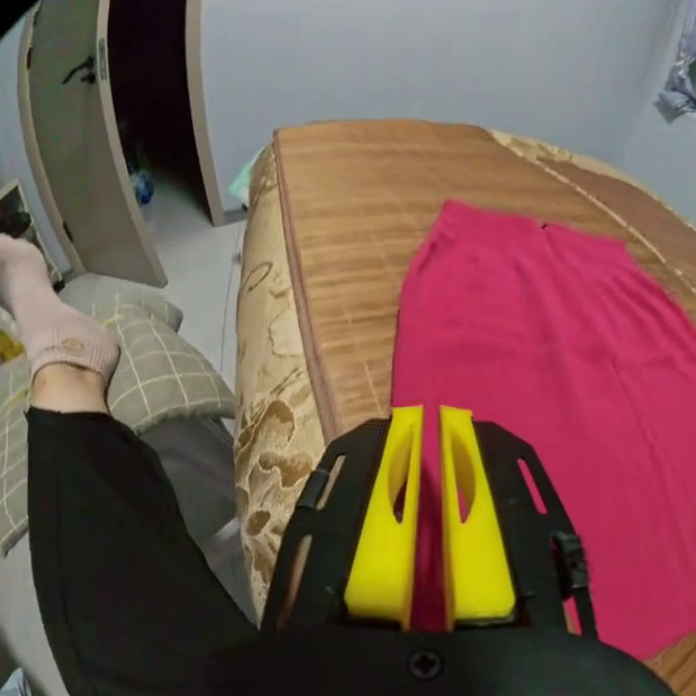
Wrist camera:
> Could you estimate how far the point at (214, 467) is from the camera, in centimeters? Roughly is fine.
About 60 cm from the camera.
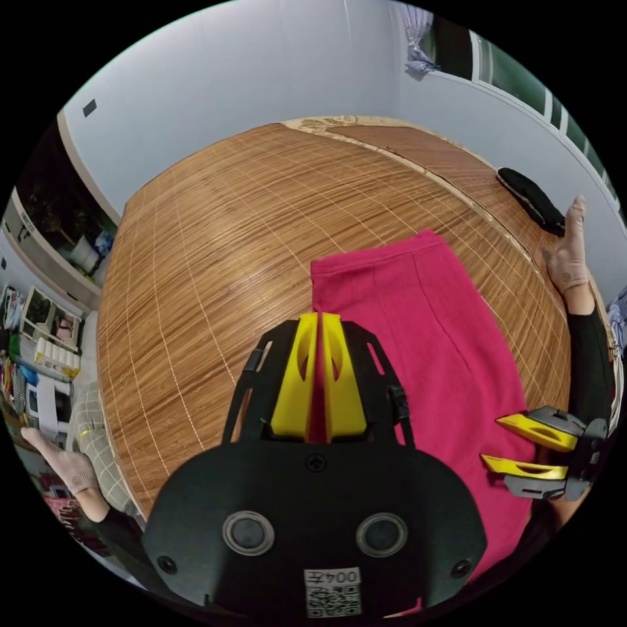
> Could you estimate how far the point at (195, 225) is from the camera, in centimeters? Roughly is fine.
About 36 cm from the camera.
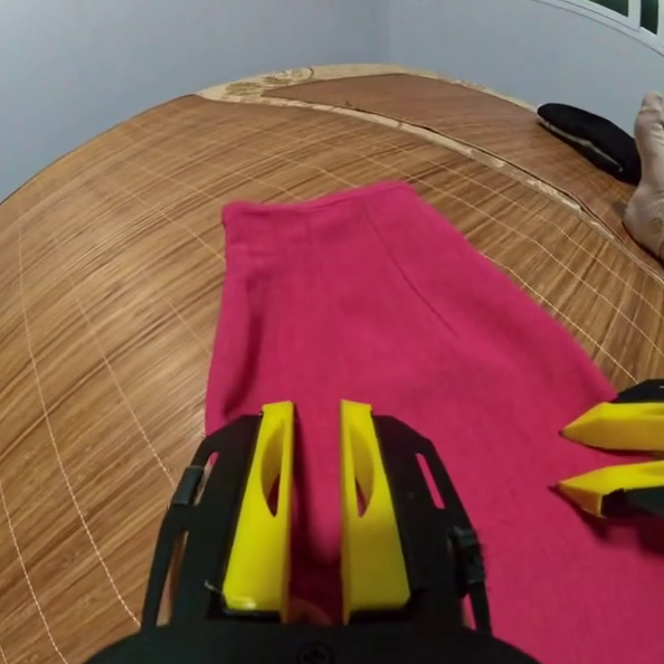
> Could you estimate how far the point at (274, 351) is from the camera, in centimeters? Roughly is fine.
About 26 cm from the camera.
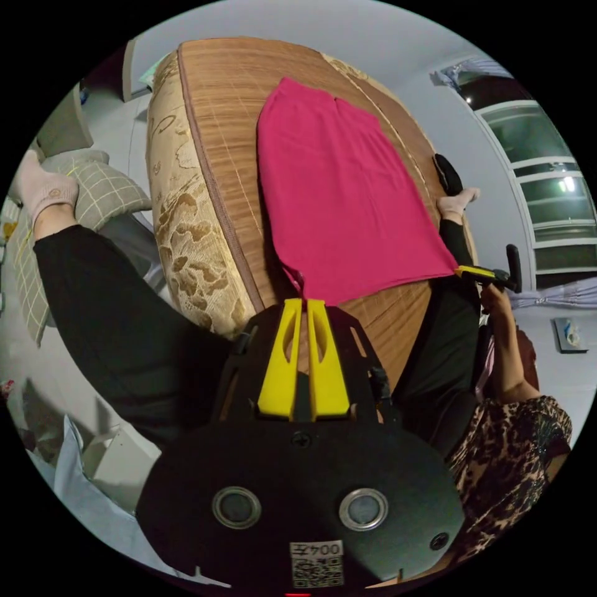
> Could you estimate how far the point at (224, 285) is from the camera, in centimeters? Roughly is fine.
About 29 cm from the camera.
